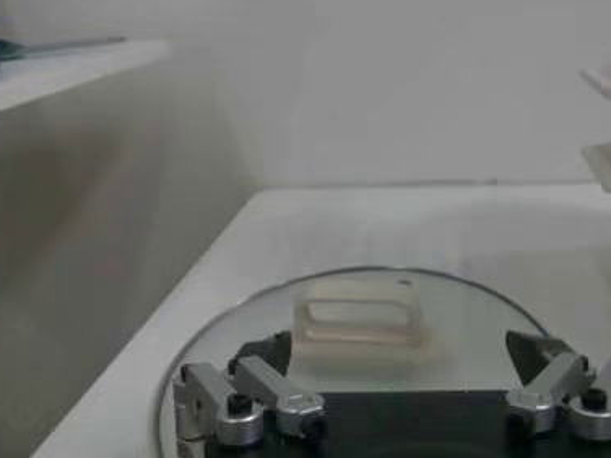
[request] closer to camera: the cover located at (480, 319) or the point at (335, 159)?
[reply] cover located at (480, 319)
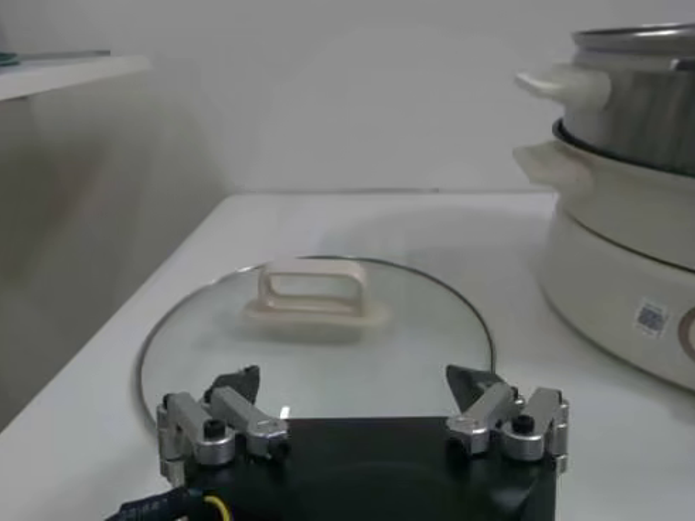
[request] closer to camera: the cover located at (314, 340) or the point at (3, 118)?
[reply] cover located at (314, 340)
